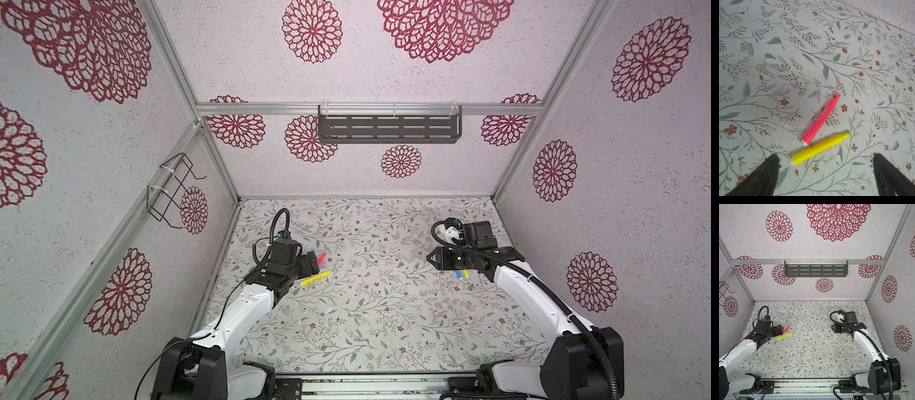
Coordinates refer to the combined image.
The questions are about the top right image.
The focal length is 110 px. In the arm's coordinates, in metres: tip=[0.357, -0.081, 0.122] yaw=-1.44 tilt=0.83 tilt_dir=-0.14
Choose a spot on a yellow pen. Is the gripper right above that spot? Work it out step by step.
Yellow pen: at (820, 149)
Going straight down, the gripper lands at: (808, 148)
Offset right in the image ≈ 0.021 m
Offset up in the image ≈ -0.002 m
Image right, in the arm's axes = (cos(yaw), sin(yaw)) = (cos(-1.44), sin(-1.44)) = (0.130, -0.991)
Image up, in the arm's axes = (-sin(yaw), cos(yaw)) = (0.991, 0.130)
Move = offset right · image right + offset up · image up = 0.021 · (0.130, -0.991) + (-0.002) · (0.991, 0.130) = (0.001, -0.021) m
New position = tip + move = (0.357, -0.081) + (0.001, -0.021) = (0.358, -0.102) m
Length of the move = √(0.001² + (-0.021)²) = 0.021 m
Lined up (within 0.02 m)? 0.021 ≥ 0.02, so no
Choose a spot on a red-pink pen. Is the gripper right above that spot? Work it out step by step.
Red-pink pen: at (821, 120)
Going straight down, the gripper lands at: (808, 148)
Offset right in the image ≈ 0.021 m
Offset up in the image ≈ 0.046 m
Image right, in the arm's axes = (cos(yaw), sin(yaw)) = (cos(-1.44), sin(-1.44)) = (0.130, -0.991)
Image up, in the arm's axes = (-sin(yaw), cos(yaw)) = (0.991, 0.130)
Move = offset right · image right + offset up · image up = 0.021 · (0.130, -0.991) + 0.046 · (0.991, 0.130) = (0.048, -0.015) m
New position = tip + move = (0.357, -0.081) + (0.048, -0.015) = (0.405, -0.096) m
Length of the move = √(0.048² + (-0.015)²) = 0.050 m
Lined up (within 0.02 m)? 0.050 ≥ 0.02, so no
